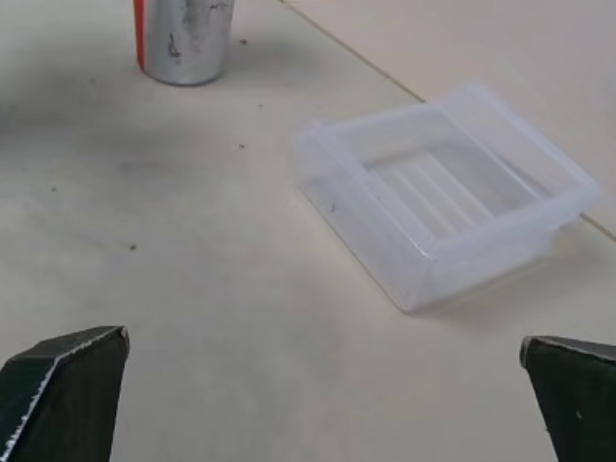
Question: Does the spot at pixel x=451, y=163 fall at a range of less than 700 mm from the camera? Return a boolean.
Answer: true

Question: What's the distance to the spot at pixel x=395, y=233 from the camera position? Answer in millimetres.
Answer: 269 mm

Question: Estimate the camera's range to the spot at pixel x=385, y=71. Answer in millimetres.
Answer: 399 mm

